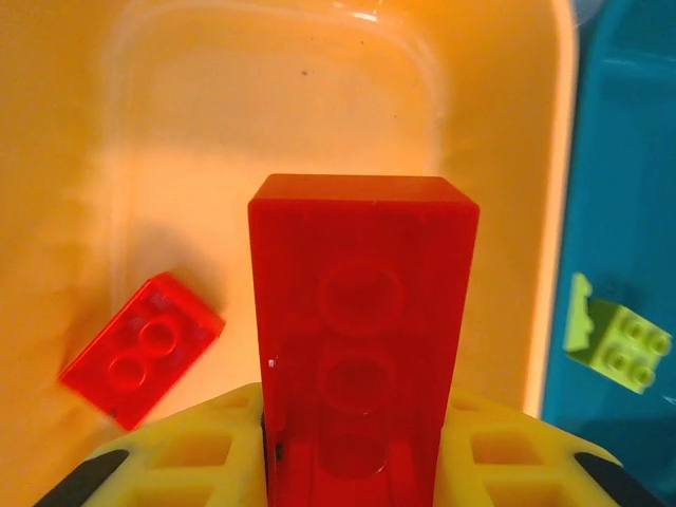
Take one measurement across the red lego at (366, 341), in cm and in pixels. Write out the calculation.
Physical size ≈ 3.2 cm
Opposite edges: (259, 341), (457, 341)
Apparent size = 457 − 259 = 198 px
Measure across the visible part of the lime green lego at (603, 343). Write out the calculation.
Physical size ≈ 3.1 cm
Opposite edges: (588, 366), (627, 308)
Apparent size = √((627 − 588)² + (366 − 308)²) = 70 px
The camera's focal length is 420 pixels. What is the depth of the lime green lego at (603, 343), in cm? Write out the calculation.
Depth = focal length × physical size ÷ apparent size = 420 × 3.1 ÷ 70 = 18.6 cm
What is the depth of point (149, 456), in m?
0.06
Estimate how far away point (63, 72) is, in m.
0.13
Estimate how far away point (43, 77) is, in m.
0.12
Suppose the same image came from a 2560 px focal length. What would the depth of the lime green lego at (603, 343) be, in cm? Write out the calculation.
Depth = focal length × physical size ÷ apparent size = 2560 × 3.1 ÷ 70 = 113.4 cm
